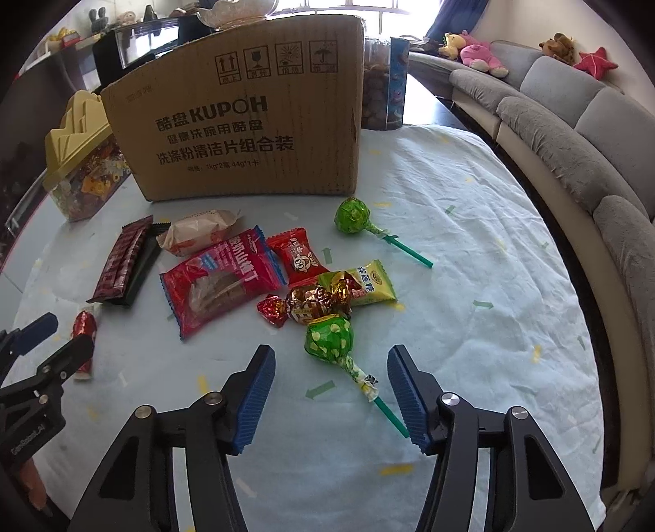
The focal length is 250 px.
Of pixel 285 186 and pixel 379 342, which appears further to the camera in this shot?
pixel 285 186

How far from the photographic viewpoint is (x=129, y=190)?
0.817 feet

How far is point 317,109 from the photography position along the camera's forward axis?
0.457 ft

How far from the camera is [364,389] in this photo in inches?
4.47

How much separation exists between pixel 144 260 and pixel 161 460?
17.1 centimetres

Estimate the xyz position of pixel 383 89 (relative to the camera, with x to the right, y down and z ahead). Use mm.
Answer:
(65, -240, 243)

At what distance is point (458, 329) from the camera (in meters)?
0.137

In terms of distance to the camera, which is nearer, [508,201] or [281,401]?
[281,401]

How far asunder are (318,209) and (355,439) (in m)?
0.166

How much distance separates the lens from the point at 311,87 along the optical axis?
12.5cm

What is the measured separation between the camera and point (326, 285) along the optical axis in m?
0.142

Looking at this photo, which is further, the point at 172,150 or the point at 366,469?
the point at 172,150

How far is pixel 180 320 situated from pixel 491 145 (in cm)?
143.1

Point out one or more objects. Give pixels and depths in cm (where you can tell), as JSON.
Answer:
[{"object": "grey sofa", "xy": [573, 135]}, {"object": "beige wrapped bun", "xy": [201, 235], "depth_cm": 15.4}, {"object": "green lollipop", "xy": [330, 338], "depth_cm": 11.6}, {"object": "round tin", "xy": [383, 86], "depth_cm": 23.9}, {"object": "small red candy", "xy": [297, 256], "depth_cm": 15.5}, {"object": "light cloth", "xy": [471, 254], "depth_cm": 16.9}]

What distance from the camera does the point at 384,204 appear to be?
0.201 meters

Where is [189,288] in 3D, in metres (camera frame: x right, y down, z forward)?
(-0.090, 0.004, 0.143)

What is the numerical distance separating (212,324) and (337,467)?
0.109m

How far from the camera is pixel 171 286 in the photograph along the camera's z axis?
5.79 inches
